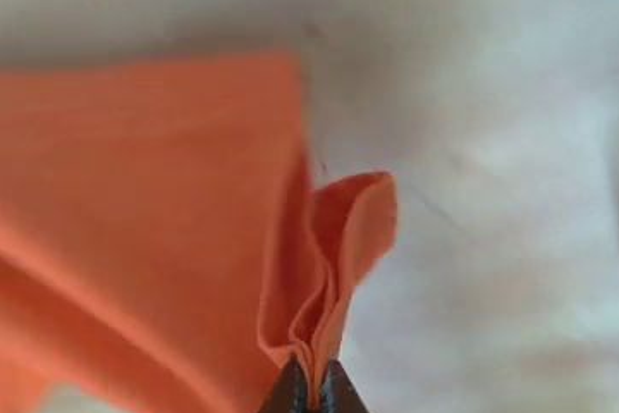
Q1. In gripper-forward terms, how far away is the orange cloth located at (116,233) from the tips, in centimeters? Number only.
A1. 13.6

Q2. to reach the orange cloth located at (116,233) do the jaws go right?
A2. No

